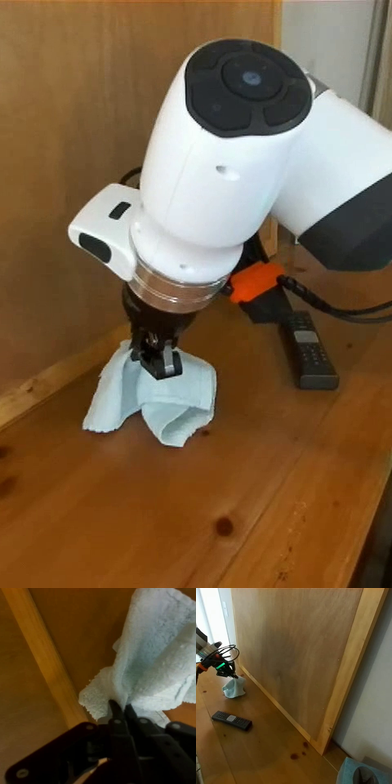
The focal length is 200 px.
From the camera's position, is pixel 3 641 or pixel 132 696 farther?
pixel 3 641

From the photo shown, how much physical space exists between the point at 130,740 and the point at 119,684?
6.5cm

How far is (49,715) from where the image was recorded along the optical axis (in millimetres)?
254

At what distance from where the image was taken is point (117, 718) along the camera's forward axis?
0.13 metres

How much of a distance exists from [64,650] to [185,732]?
21.2 cm

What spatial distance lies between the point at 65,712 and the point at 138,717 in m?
0.16

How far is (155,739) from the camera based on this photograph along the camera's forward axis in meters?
0.10

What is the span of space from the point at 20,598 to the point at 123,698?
0.726ft

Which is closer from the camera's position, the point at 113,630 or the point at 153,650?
the point at 153,650

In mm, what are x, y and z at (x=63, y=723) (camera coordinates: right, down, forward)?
(-47, 51, 265)

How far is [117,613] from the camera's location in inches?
9.05

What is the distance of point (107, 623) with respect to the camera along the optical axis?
24.0cm

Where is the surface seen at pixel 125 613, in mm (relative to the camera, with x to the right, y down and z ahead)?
(31, -81, 225)

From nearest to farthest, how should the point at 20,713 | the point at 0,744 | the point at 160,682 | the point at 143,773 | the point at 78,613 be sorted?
the point at 143,773 < the point at 160,682 < the point at 0,744 < the point at 20,713 < the point at 78,613

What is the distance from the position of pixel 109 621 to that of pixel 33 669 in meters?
0.11

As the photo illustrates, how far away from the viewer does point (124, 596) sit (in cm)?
22.0

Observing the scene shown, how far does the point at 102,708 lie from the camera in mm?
171

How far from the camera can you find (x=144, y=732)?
11.6 cm

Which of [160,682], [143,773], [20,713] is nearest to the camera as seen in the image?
[143,773]

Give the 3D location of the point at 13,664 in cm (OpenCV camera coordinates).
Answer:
(-10.4, -2.6, 23.9)

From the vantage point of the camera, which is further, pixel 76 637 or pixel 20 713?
pixel 76 637

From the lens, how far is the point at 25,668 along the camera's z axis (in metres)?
0.25

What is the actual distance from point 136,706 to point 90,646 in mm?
132
